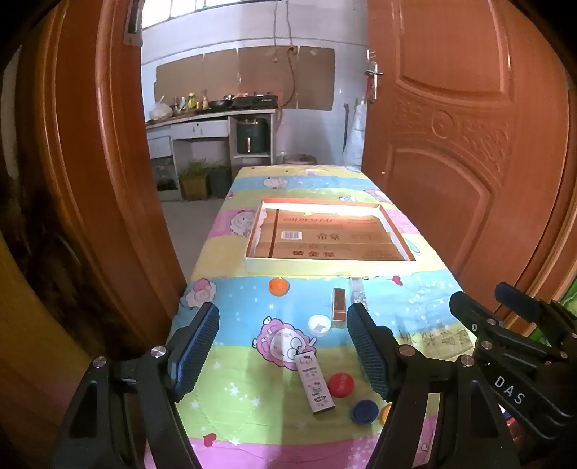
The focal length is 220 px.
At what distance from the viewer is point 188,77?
1560 millimetres

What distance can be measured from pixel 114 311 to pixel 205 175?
5.730 ft

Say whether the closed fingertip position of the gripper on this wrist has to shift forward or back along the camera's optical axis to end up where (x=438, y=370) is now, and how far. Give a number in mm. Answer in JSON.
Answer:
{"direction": "back", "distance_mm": 70}

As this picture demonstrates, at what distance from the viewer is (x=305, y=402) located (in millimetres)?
203

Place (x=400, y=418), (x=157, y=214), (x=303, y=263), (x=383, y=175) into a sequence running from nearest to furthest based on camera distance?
(x=400, y=418) → (x=157, y=214) → (x=303, y=263) → (x=383, y=175)

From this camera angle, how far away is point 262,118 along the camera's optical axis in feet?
5.134

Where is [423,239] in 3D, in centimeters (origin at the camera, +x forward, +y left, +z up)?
(45.9, -33.2, 1.7)

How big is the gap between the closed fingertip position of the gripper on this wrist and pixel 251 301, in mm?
203

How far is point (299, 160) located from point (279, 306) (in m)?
1.698

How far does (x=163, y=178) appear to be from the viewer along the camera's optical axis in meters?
1.786

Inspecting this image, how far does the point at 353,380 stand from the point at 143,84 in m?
2.812

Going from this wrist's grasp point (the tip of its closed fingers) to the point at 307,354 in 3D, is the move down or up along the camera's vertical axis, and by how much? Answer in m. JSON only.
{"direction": "down", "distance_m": 0.095}

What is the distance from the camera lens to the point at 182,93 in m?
1.656

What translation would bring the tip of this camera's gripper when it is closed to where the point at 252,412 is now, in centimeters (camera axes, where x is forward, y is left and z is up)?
(6.1, 3.5, -14.5)

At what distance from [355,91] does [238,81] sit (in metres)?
1.117

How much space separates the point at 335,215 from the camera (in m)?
0.529

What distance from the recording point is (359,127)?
1375 millimetres

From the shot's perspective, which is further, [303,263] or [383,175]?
[383,175]

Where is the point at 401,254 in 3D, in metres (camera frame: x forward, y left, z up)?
(0.394, -0.228, -0.016)

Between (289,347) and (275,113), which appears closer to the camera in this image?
(289,347)

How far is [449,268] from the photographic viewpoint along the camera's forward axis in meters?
0.614

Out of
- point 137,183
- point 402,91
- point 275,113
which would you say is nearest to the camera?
point 137,183

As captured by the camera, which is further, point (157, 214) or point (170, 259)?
point (170, 259)

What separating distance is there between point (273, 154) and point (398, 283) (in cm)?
154.3

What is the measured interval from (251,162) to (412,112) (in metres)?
1.369

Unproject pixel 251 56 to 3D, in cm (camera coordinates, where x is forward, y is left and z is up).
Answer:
(148.2, 31.4, 175.6)

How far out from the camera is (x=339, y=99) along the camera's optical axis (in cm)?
172.5
